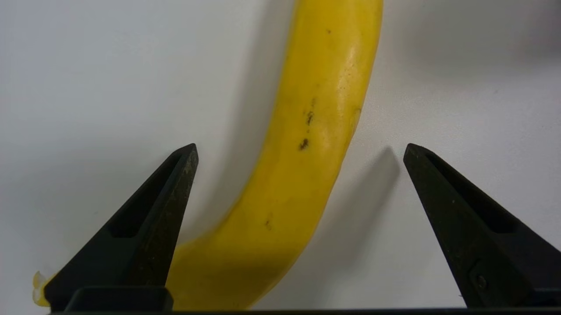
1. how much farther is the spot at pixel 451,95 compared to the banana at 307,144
My estimate is 3.7cm.
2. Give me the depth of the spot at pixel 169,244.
Somewhere near 9.3cm.
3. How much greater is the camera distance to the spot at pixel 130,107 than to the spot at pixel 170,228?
By about 4.5cm.
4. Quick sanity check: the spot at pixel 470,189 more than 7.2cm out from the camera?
Yes.
